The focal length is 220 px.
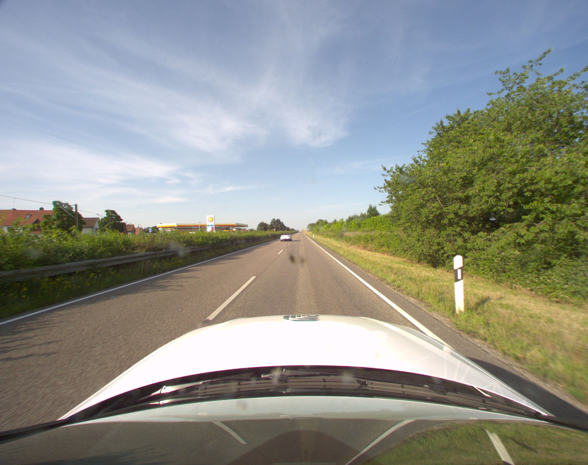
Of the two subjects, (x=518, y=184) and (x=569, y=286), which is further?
(x=518, y=184)

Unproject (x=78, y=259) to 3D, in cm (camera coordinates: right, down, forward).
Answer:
(-630, 80, 630)

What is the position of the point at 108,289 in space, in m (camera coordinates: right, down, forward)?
(-5.37, 1.62, 6.22)

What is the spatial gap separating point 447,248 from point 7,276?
13339 millimetres

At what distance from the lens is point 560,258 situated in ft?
20.8

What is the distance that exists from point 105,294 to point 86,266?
5.72 ft

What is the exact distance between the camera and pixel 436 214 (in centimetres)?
1069

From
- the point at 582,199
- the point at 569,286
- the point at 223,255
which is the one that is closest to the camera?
the point at 569,286

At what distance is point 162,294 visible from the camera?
18.3ft

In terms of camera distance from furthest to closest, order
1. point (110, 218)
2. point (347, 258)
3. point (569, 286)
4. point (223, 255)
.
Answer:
point (110, 218) > point (223, 255) > point (347, 258) > point (569, 286)

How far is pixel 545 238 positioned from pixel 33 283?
563 inches

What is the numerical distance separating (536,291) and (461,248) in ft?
12.7

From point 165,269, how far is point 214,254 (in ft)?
17.9

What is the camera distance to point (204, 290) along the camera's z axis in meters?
5.92

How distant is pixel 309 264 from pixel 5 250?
30.3 feet

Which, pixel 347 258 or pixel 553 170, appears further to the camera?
pixel 347 258

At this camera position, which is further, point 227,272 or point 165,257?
point 165,257

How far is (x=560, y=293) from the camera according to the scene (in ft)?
18.7

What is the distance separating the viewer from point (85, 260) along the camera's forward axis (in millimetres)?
6515

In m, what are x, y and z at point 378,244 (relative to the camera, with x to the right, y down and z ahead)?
(7.00, 1.11, 19.04)

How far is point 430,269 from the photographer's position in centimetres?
962

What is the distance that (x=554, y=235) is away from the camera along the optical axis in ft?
22.7

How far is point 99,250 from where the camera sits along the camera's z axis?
7.31 metres
